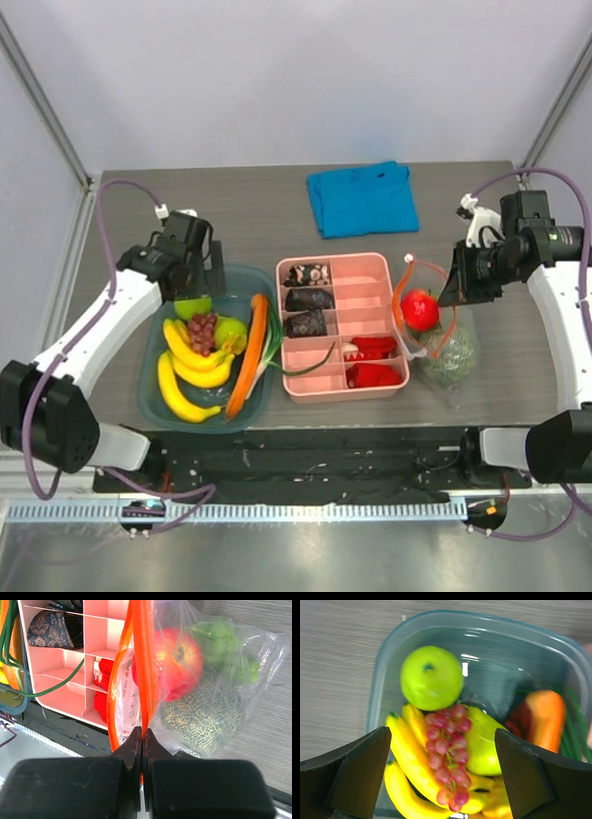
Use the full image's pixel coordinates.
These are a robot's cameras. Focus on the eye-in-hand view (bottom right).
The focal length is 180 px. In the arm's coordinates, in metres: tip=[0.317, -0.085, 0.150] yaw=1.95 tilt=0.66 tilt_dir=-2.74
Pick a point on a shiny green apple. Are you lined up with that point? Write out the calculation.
Shiny green apple: at (431, 678)
Where the gripper would land if it went straight down: (444, 710)
Error right in the picture ≈ -0.013 m
Error up in the picture ≈ 0.043 m
Picture right, in the arm's axes = (cos(yaw), sin(yaw)) = (cos(1.95), sin(1.95)) = (-0.370, 0.929)
Picture up, in the arm's axes = (-sin(yaw), cos(yaw)) = (-0.929, -0.370)
Move = error right * picture right + error up * picture up = -0.013 * (-0.370, 0.929) + 0.043 * (-0.929, -0.370) = (-0.035, -0.028) m
Goal = tip + move = (0.317, -0.085) + (-0.035, -0.028) = (0.282, -0.113) m
Distance to move = sqrt((-0.035)^2 + (-0.028)^2) = 0.045 m
Lined up (within 0.02 m)? 0.045 >= 0.02, so no
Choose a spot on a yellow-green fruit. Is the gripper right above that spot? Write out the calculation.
Yellow-green fruit: at (484, 746)
Where the gripper would land if it went straight down: (444, 710)
Error right in the picture ≈ 0.049 m
Error up in the picture ≈ -0.038 m
Picture right, in the arm's axes = (cos(yaw), sin(yaw)) = (cos(1.95), sin(1.95)) = (-0.370, 0.929)
Picture up, in the arm's axes = (-sin(yaw), cos(yaw)) = (-0.929, -0.370)
Move = error right * picture right + error up * picture up = 0.049 * (-0.370, 0.929) + (-0.038) * (-0.929, -0.370) = (0.017, 0.060) m
Goal = tip + move = (0.317, -0.085) + (0.017, 0.060) = (0.334, -0.025) m
Distance to move = sqrt(0.017^2 + 0.060^2) = 0.062 m
Lined up (within 0.02 m)? 0.062 >= 0.02, so no
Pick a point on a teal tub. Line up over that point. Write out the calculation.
Teal tub: at (382, 659)
Where the gripper would land if it went straight down: (444, 710)
Error right in the picture ≈ -0.067 m
Error up in the picture ≈ 0.062 m
Picture right, in the arm's axes = (cos(yaw), sin(yaw)) = (cos(1.95), sin(1.95)) = (-0.370, 0.929)
Picture up, in the arm's axes = (-sin(yaw), cos(yaw)) = (-0.929, -0.370)
Move = error right * picture right + error up * picture up = -0.067 * (-0.370, 0.929) + 0.062 * (-0.929, -0.370) = (-0.033, -0.085) m
Goal = tip + move = (0.317, -0.085) + (-0.033, -0.085) = (0.284, -0.170) m
Distance to move = sqrt((-0.033)^2 + (-0.085)^2) = 0.091 m
Lined up already (within 0.02 m)? 0.091 >= 0.02, so no
